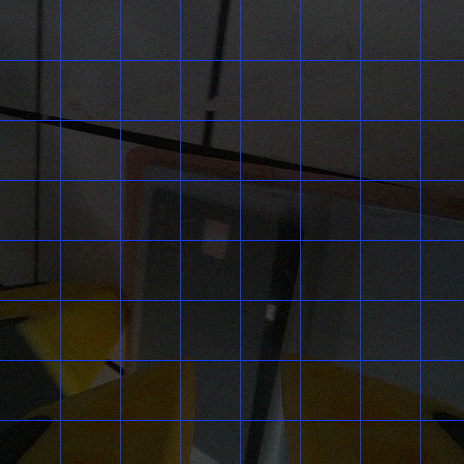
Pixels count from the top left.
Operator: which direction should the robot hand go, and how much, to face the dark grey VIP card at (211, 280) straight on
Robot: 0.8cm to the left / 0.7cm up
